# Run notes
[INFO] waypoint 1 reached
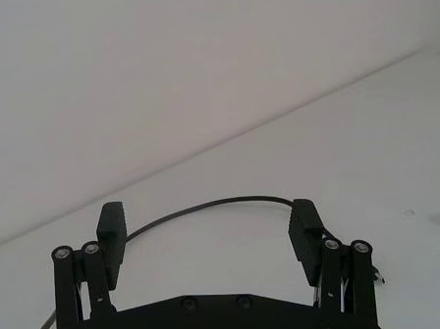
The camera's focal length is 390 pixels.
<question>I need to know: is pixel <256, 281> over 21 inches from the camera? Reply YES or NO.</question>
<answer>NO</answer>
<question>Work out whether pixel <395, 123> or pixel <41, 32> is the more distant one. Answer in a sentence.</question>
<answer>It's pixel <395, 123>.</answer>
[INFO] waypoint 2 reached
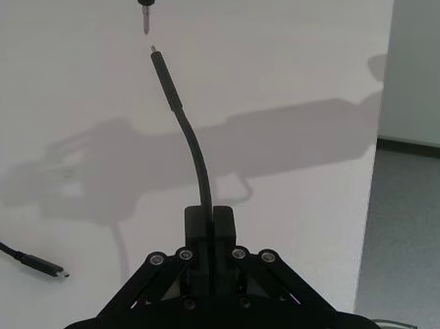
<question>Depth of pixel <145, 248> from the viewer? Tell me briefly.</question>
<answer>Approximately 10.9 inches.</answer>
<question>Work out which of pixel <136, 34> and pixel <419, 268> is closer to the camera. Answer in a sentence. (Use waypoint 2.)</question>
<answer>The closer one is pixel <136, 34>.</answer>
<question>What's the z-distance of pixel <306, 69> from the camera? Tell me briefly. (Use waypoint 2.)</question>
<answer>About 15.6 inches from the camera.</answer>
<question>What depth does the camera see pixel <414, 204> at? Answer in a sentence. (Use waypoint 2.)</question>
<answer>I'd estimate 60.6 inches.</answer>
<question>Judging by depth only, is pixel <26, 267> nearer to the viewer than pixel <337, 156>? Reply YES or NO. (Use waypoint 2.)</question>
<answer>YES</answer>
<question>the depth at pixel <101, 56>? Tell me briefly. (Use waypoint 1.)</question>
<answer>Estimated at 16.6 inches.</answer>
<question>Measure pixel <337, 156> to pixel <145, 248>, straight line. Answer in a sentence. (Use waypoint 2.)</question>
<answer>That's roughly 7.0 inches.</answer>
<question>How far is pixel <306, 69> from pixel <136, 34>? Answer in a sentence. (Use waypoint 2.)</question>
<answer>They're about 7.5 inches apart.</answer>
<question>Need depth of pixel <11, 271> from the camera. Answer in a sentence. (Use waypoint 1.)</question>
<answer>It's about 15.2 inches away.</answer>
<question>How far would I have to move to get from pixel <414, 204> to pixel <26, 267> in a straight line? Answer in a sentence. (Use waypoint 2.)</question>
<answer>It comes to 61.4 inches.</answer>
